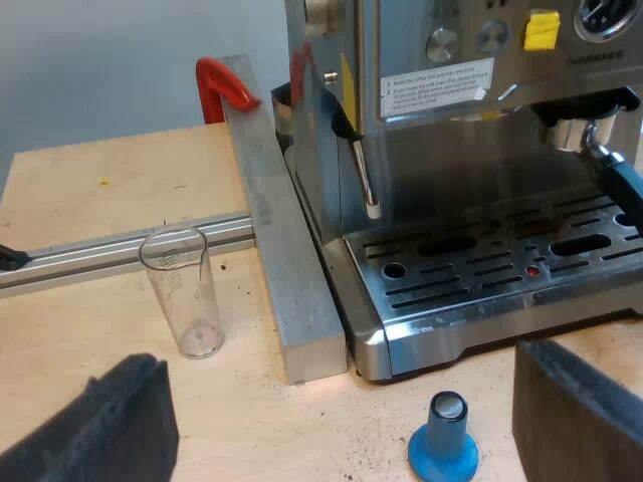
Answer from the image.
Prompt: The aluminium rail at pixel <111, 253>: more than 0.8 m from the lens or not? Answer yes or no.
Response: No.

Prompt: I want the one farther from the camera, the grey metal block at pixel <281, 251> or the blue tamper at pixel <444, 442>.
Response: The grey metal block.

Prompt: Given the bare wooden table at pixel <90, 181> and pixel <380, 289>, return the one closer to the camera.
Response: Pixel <380, 289>.

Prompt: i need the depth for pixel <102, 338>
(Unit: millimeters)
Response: About 551 mm.

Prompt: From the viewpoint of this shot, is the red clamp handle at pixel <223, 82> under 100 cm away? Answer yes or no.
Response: Yes.

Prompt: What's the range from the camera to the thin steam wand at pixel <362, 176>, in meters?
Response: About 0.516 m.

